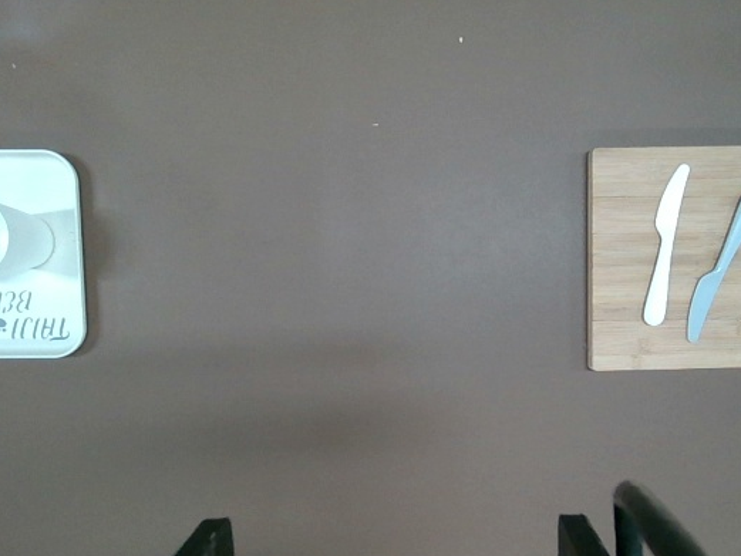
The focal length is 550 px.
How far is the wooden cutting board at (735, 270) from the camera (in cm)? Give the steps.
Real size ≈ 23.7 cm
Endpoints: (735, 147), (735, 366)
Apparent size = 366 − 147 = 219 px
Distance = focal length × real size ÷ apparent size = 550 × 23.7 ÷ 219 = 59.5 cm
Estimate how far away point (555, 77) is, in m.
0.59
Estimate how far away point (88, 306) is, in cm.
59.8
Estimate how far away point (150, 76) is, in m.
0.58
